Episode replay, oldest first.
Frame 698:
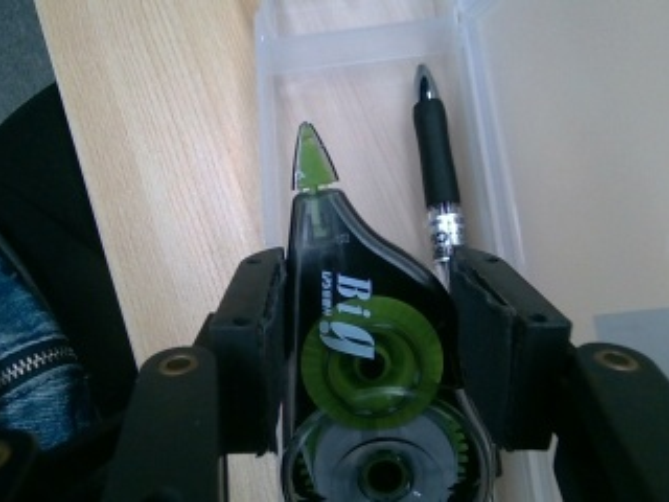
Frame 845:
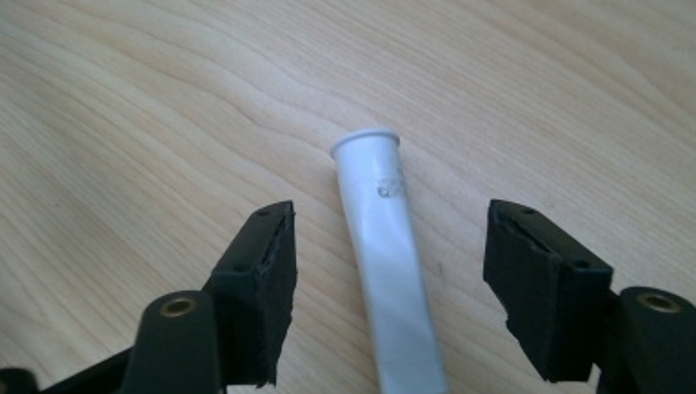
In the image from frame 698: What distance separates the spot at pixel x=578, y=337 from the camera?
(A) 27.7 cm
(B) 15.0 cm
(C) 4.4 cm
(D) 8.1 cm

B

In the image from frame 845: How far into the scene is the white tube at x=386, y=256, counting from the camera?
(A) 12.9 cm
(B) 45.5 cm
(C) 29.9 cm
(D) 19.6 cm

A

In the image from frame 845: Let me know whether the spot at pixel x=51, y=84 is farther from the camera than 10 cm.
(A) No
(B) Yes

B

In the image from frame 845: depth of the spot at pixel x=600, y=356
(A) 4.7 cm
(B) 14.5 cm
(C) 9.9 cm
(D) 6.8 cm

D

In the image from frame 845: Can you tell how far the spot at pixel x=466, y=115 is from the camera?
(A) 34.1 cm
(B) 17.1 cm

B

